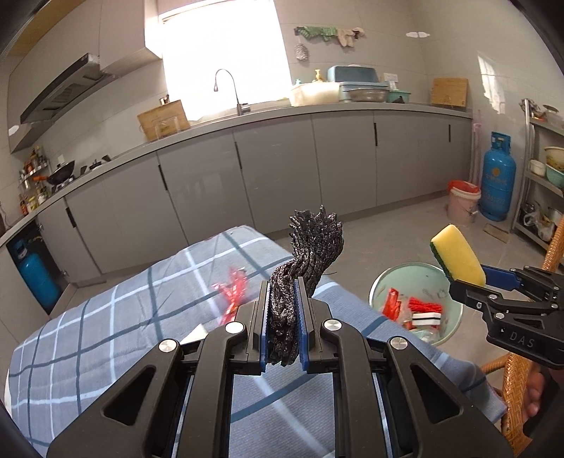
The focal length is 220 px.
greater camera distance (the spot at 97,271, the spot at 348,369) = The spot at 97,271.
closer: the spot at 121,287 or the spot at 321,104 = The spot at 121,287.
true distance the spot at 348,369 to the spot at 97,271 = 1813 millimetres.
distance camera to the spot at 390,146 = 1199 millimetres.
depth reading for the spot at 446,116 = 1147 millimetres.
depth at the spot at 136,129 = 1302 millimetres.
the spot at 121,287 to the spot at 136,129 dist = 1510 millimetres.
